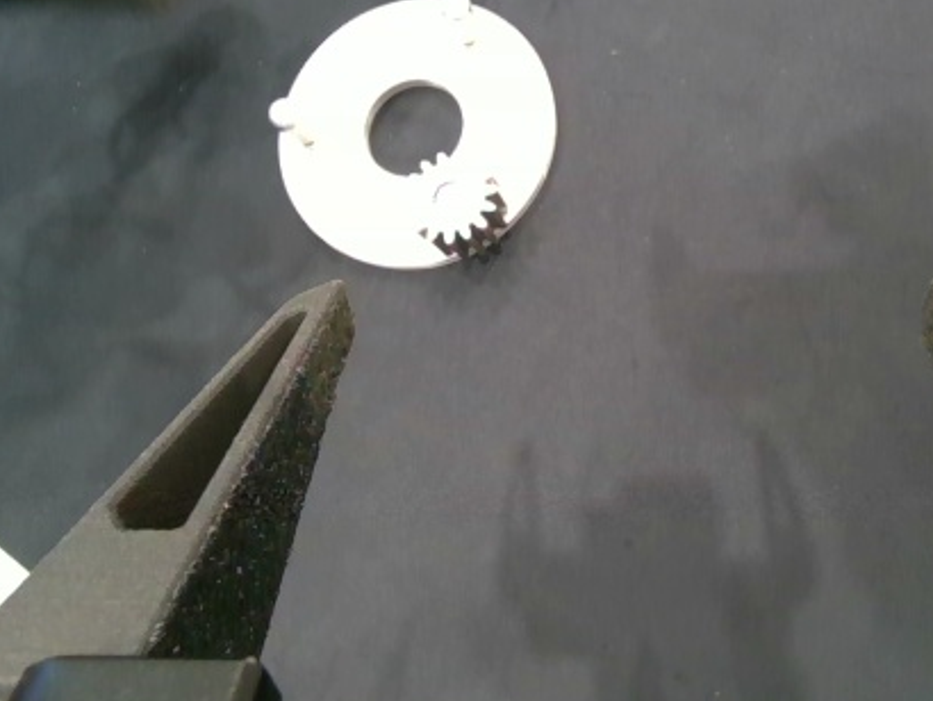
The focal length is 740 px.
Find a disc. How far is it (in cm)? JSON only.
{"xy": [513, 121], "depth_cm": 35.0}
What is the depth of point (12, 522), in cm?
36.0
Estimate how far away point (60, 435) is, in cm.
36.4
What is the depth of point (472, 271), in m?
0.349
